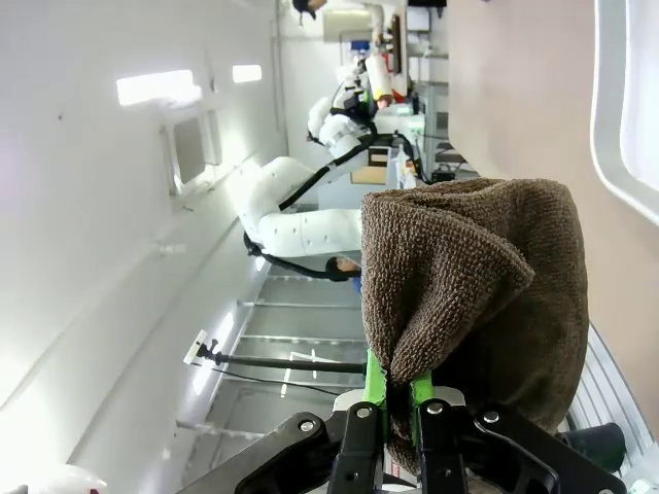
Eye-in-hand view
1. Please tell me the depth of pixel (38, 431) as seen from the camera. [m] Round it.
1.37
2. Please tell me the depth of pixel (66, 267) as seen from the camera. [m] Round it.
1.72
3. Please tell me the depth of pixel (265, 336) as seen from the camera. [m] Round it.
4.13
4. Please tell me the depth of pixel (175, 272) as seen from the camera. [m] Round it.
2.88
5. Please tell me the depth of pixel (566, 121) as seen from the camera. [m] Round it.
0.34
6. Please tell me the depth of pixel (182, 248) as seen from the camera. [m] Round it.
2.84
